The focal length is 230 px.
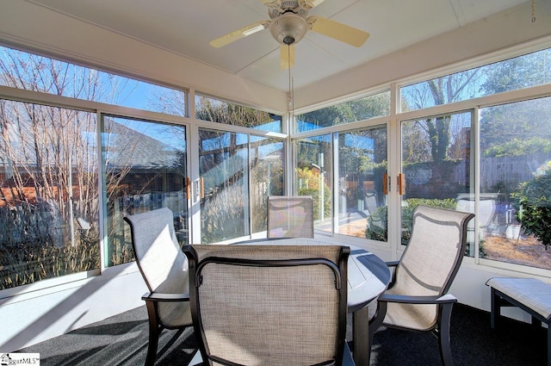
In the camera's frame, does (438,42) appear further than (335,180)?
No

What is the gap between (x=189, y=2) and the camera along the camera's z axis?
2.07m

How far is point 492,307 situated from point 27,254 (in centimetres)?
421

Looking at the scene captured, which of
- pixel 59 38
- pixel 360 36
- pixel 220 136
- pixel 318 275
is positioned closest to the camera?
pixel 318 275

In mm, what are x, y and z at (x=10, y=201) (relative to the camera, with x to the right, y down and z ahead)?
(-2266, 155, 2008)

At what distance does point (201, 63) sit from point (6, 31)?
69.0 inches

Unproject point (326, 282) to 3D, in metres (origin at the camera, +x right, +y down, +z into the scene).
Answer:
(0.17, 0.33, 0.78)

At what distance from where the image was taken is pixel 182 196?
9.96ft

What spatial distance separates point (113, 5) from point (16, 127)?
1.37 m

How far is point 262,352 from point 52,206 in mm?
2488

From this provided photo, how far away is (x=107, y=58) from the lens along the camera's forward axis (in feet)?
7.89

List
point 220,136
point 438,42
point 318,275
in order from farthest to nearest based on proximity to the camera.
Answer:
point 220,136
point 438,42
point 318,275

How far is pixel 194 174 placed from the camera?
311cm

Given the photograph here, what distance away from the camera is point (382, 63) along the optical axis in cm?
311

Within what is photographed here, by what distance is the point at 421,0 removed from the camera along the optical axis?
2.08 metres

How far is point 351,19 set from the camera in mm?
2320

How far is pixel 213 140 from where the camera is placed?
3.40 metres

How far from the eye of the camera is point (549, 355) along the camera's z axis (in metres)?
1.57

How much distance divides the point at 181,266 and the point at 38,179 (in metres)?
1.62

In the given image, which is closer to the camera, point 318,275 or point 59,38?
point 318,275

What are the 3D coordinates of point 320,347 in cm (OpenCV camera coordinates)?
(16, 59, 84)

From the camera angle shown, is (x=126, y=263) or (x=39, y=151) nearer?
(x=39, y=151)

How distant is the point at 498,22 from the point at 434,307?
9.11ft
